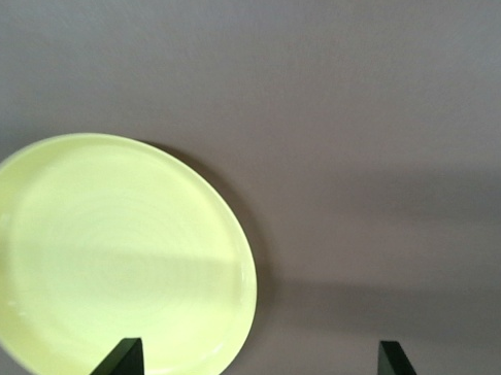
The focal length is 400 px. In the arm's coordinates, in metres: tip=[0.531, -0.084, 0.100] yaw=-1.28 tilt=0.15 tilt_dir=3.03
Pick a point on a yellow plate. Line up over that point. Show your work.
Yellow plate: at (99, 242)
Going straight down, the gripper lands at: (281, 260)
Error right in the picture ≈ -0.119 m
Error up in the picture ≈ 0.012 m
Picture right, in the arm's axes = (cos(yaw), sin(yaw)) = (cos(-1.28), sin(-1.28)) = (0.287, -0.958)
Picture up, in the arm's axes = (-sin(yaw), cos(yaw)) = (0.958, 0.287)
Move = error right × picture right + error up × picture up = -0.119 × (0.287, -0.958) + 0.012 × (0.958, 0.287) = (-0.023, 0.117) m
Target = tip + move = (0.531, -0.084) + (-0.023, 0.117) = (0.508, 0.033) m
Length of the move = √((-0.023)² + 0.117²) = 0.119 m
Already lined up (within 0.02 m)? 0.119 ≥ 0.02, so no
